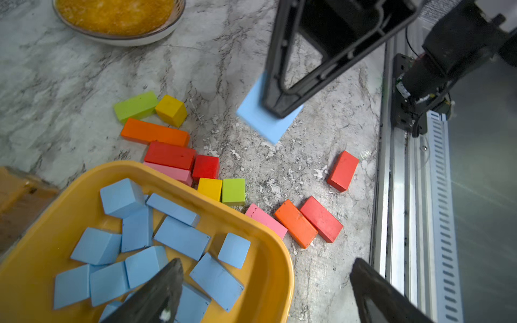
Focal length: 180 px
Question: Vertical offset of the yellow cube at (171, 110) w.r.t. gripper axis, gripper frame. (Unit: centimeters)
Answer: 3.6 centimetres up

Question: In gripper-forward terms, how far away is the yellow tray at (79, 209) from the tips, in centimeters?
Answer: approximately 8.5 centimetres

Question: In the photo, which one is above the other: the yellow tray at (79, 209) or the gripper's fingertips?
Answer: the yellow tray at (79, 209)

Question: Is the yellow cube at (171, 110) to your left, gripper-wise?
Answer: yes

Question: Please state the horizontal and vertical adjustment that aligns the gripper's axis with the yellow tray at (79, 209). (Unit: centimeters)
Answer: 19.1 centimetres left, 3.5 centimetres down

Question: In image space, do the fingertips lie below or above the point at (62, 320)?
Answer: above

